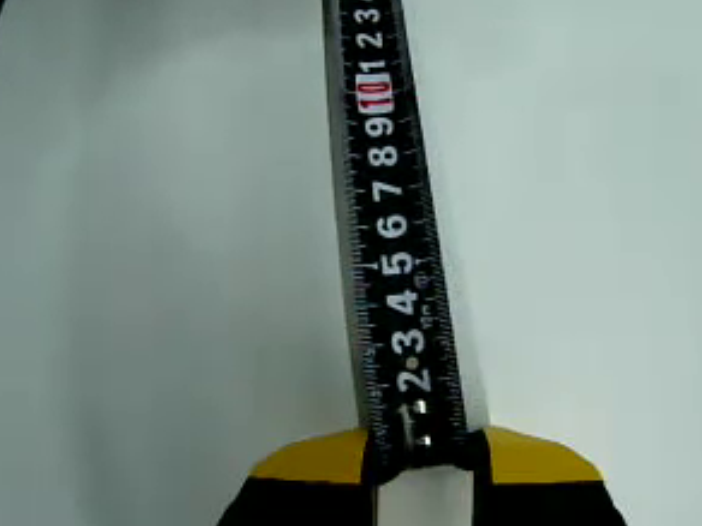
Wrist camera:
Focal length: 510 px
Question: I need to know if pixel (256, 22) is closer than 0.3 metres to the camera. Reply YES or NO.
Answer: YES

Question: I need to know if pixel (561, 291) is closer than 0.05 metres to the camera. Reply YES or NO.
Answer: NO

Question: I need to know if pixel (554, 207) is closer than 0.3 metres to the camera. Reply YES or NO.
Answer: YES

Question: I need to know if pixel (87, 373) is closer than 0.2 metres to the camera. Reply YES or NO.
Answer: YES

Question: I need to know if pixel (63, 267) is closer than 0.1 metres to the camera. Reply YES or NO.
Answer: NO

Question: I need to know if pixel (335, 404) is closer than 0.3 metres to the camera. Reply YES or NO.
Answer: YES

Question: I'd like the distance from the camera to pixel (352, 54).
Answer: 0.133 metres

